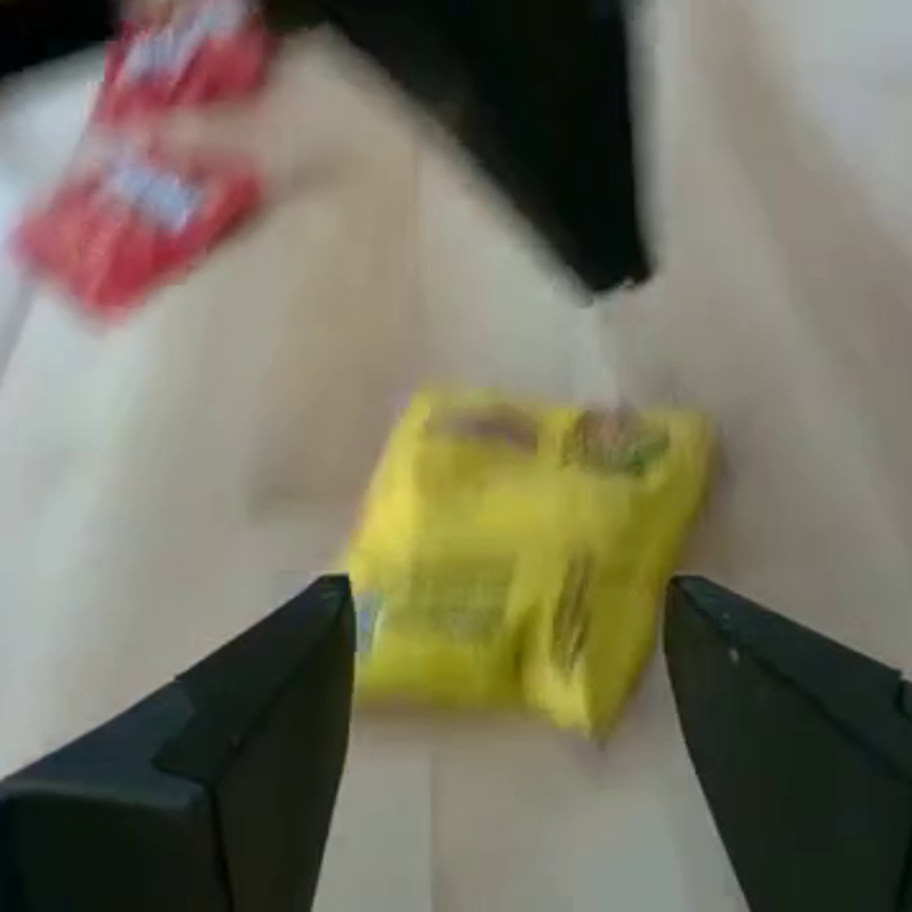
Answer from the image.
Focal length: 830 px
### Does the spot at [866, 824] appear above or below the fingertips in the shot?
In the shot, the spot at [866, 824] is below the fingertips.

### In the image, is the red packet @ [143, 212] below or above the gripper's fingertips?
The red packet @ [143, 212] appears above the gripper's fingertips in the image.

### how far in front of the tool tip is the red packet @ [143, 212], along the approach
196 millimetres.

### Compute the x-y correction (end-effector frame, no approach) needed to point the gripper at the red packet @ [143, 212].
Move 111 millimetres to the left and 41 millimetres up.

